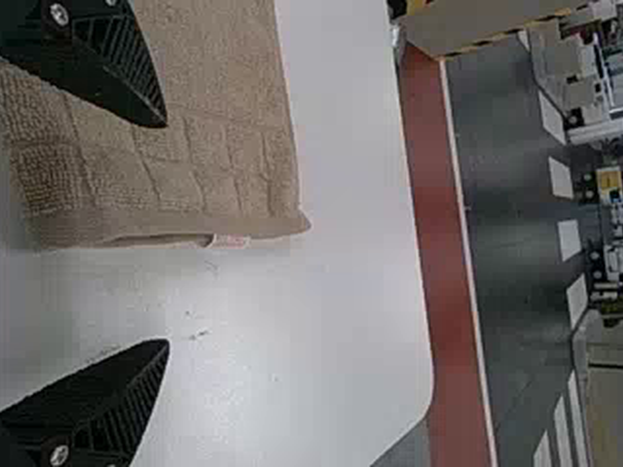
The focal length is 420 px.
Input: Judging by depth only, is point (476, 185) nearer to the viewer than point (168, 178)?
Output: No.
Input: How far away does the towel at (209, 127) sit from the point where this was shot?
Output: That's 0.8 ft.
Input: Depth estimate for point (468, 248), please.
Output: Around 9.6 ft.
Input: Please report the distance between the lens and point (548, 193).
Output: 17.7 ft.
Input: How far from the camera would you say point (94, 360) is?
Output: I'd say 0.7 ft.
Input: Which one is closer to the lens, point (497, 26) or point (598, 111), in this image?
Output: Point (497, 26) is closer to the camera.
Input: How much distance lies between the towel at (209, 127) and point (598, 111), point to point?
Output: Somewhere around 29.9 ft.
